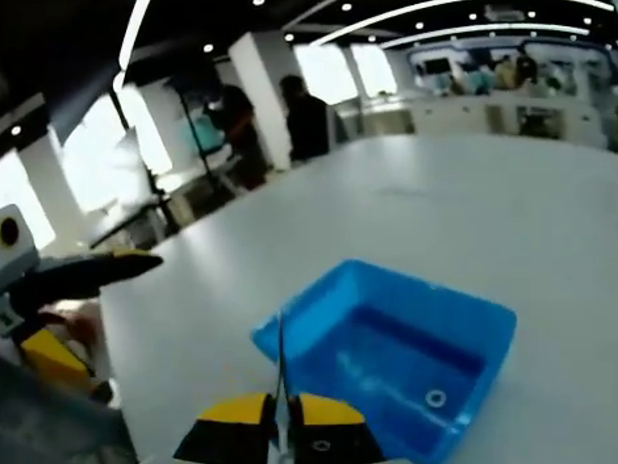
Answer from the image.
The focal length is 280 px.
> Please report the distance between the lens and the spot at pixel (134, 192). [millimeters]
813 millimeters.
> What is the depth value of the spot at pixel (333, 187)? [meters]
0.682 meters.
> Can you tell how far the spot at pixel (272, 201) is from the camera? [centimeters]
71.6 centimeters.
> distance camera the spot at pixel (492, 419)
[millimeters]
130 millimeters.
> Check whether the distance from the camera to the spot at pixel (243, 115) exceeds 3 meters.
No.
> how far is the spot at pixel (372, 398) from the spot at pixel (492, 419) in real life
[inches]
3.8 inches.
